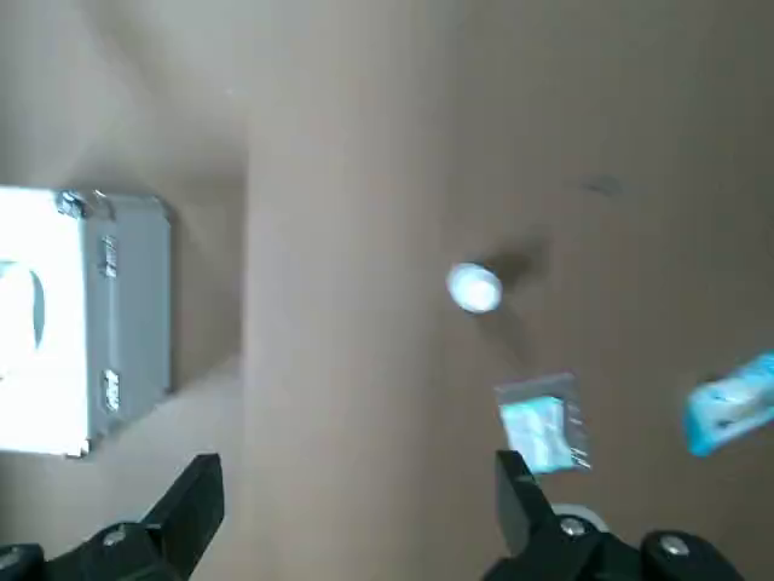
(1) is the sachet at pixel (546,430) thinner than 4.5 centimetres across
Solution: no
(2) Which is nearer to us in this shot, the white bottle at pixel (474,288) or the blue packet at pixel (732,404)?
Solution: the white bottle
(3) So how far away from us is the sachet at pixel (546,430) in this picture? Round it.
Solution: about 56 centimetres
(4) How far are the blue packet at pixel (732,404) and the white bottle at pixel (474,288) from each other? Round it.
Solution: about 35 centimetres
